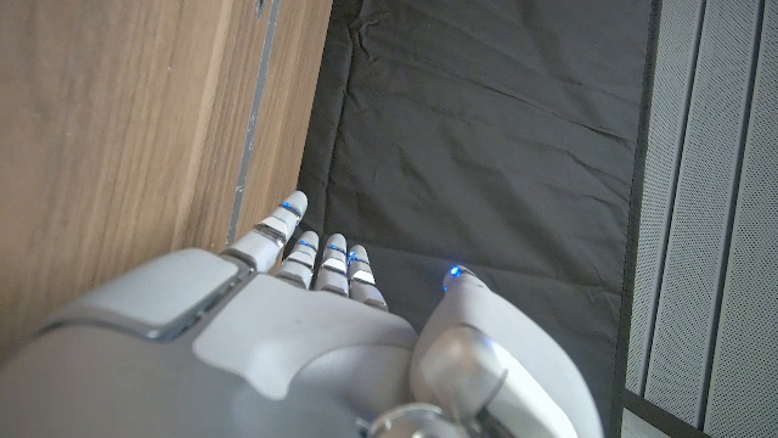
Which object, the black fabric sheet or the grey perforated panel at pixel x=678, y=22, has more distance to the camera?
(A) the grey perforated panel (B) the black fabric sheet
A
